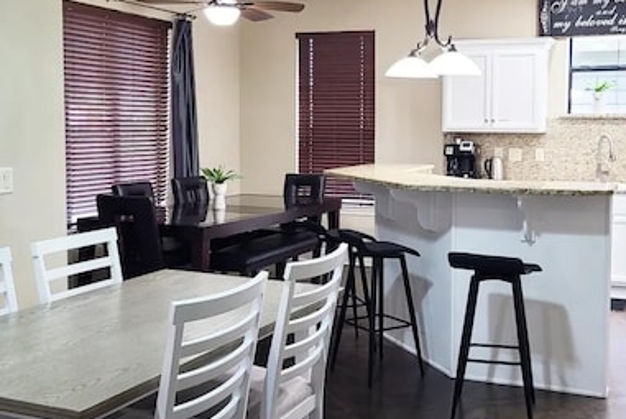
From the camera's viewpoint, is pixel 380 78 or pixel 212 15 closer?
pixel 212 15

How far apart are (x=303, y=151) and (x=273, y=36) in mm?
1252

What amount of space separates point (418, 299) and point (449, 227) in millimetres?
612

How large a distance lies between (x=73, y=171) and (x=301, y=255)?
74.6 inches

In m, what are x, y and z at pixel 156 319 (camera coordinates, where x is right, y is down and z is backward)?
(-0.51, 0.36, -2.45)

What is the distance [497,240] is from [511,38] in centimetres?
317

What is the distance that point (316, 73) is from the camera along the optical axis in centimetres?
740

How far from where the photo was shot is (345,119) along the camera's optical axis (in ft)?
24.0

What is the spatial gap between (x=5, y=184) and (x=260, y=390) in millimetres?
1704

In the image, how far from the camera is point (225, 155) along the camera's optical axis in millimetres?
7578

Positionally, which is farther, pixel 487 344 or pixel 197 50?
pixel 197 50

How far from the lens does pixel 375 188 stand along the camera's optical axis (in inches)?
193

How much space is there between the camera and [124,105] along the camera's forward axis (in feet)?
20.2

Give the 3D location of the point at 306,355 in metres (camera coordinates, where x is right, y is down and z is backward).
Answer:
(-0.02, 0.53, -2.64)

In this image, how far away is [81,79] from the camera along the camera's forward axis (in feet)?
18.7

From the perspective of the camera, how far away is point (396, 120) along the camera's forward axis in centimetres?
705

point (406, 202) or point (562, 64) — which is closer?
point (406, 202)

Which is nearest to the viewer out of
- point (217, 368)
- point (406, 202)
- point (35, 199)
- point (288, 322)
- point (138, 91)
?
point (217, 368)

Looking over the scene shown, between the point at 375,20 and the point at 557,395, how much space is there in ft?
14.5

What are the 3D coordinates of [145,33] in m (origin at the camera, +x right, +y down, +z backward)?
(-1.45, -1.53, -6.31)

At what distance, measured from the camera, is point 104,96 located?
19.5 feet

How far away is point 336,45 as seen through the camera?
7270 millimetres

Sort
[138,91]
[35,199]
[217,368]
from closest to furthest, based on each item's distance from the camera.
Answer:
[217,368] → [35,199] → [138,91]
